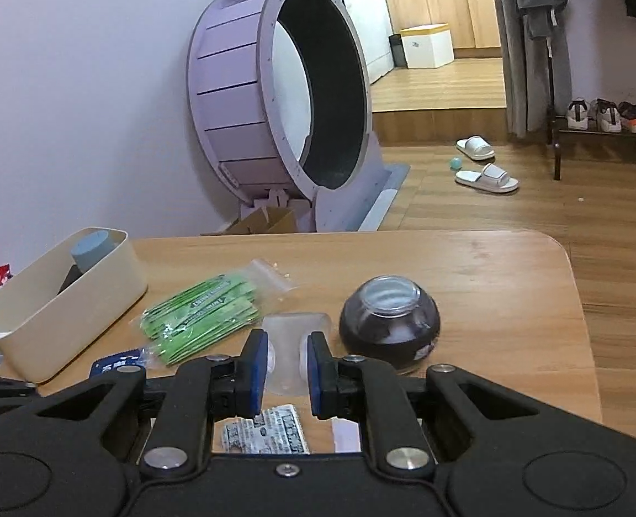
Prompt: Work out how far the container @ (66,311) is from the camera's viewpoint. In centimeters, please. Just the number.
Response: 34.5

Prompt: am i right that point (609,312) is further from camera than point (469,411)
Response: Yes.

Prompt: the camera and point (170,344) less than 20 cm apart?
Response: No.

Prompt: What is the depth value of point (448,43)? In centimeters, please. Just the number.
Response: 275.1

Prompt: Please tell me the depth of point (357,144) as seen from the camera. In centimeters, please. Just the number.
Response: 160.3

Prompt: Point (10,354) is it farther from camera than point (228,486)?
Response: Yes.

